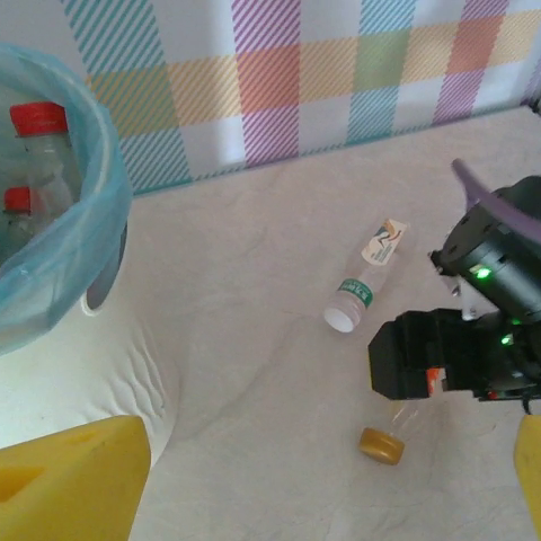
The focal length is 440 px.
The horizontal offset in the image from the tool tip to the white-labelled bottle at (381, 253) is 6.2 centimetres right.
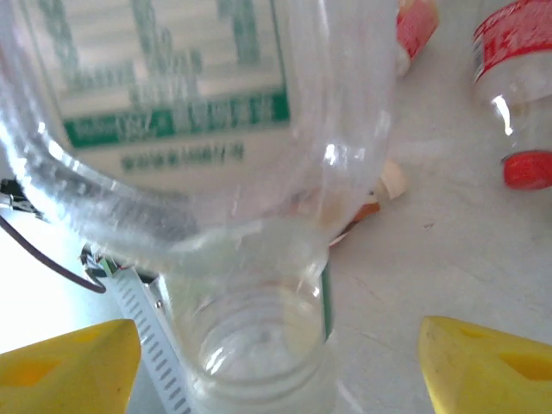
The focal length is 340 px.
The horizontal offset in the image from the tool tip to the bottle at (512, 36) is 16.3 centimetres right.
